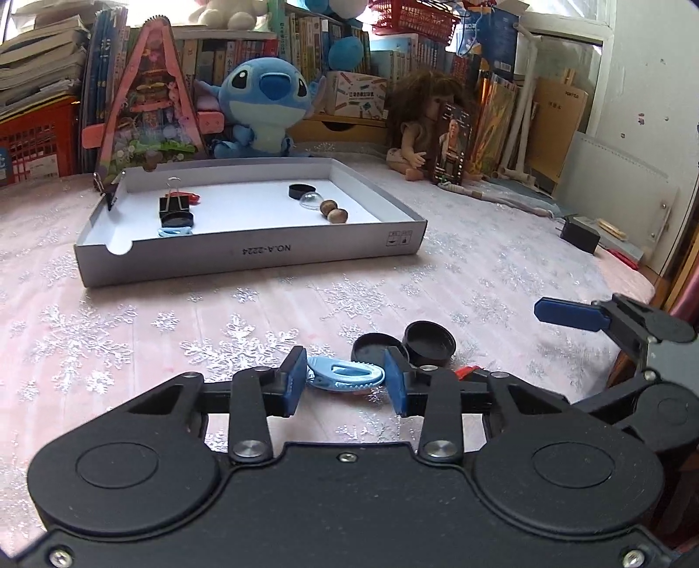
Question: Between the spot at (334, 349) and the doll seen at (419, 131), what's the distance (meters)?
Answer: ~0.551 meters

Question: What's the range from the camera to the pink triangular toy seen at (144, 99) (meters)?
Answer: ~0.348 meters

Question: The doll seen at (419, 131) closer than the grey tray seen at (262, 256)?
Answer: nope

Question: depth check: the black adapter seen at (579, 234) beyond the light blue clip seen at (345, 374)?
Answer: yep

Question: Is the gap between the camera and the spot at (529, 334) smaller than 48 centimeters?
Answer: yep

